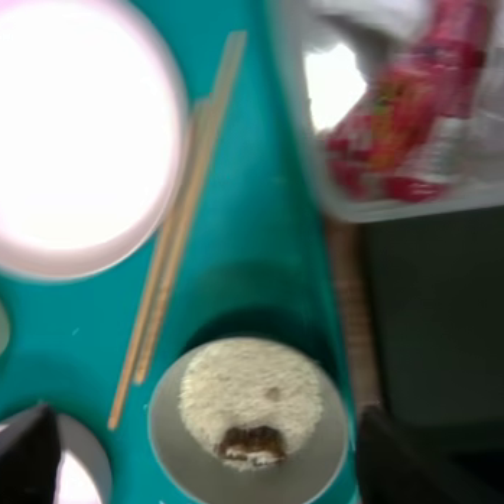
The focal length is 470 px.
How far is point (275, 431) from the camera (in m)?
0.323
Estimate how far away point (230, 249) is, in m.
0.309
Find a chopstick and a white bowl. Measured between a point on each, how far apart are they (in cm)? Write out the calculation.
Chopstick: at (211, 109), depth ≈ 29.2 cm
White bowl: at (46, 101), depth ≈ 30.9 cm
Difference across the image ≈ 10.9 cm
Depth difference = 30.9 - 29.2 = 1.7 cm
Distance = √(difference across the image² + depth difference²) = √(10.9² + 1.7²) = 11.0 cm
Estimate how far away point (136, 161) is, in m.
0.305
